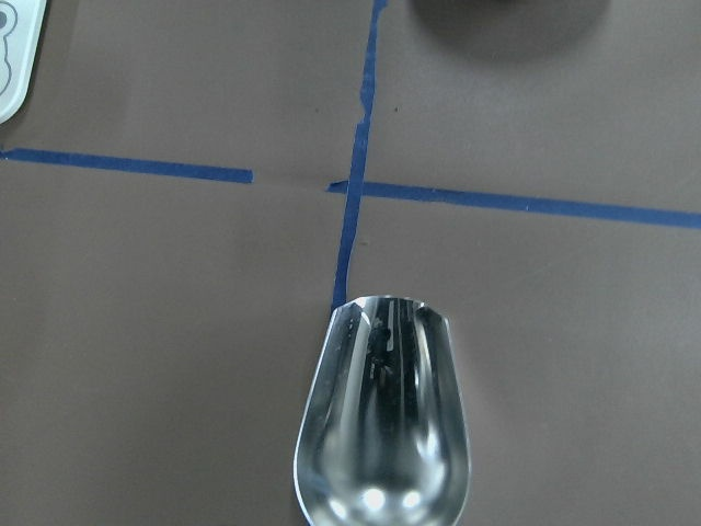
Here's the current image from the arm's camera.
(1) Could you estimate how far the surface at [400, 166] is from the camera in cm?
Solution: approximately 34.3 centimetres
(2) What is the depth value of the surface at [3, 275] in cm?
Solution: approximately 36.4 centimetres
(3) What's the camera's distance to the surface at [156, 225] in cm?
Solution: approximately 35.7 centimetres
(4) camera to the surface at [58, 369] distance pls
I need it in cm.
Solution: approximately 35.2 centimetres
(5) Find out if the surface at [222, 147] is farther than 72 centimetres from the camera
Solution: no
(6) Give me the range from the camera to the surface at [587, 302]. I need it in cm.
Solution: approximately 32.2 centimetres
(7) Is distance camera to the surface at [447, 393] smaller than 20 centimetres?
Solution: no
